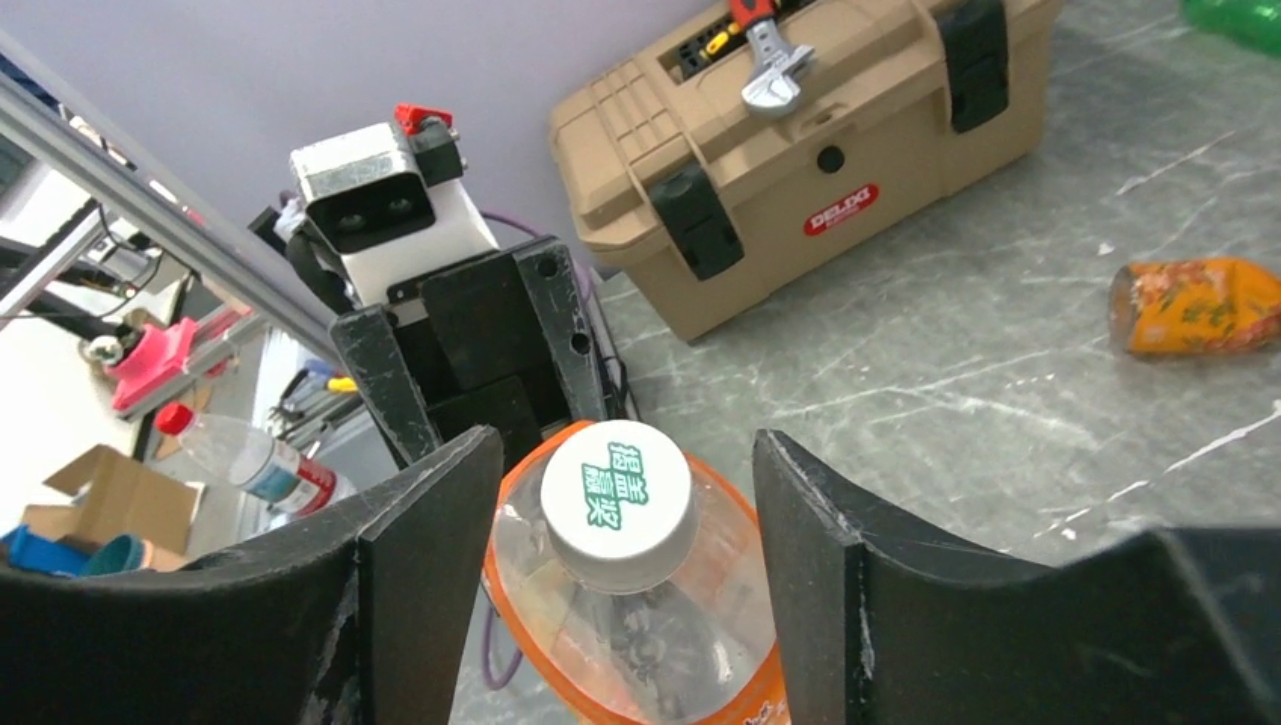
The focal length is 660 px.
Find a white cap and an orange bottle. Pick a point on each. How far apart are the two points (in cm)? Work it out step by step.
White cap: at (620, 509), depth ≈ 12.6 cm
Orange bottle: at (1198, 305), depth ≈ 43.9 cm
Gap across the image ≈ 38.2 cm
Depth gap = 43.9 - 12.6 = 31.3 cm
Distance = √(gap across the image² + depth gap²) = √(38.2² + 31.3²) = 49.4 cm
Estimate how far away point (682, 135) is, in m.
0.542
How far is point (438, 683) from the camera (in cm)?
11.0
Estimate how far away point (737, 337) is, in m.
0.679
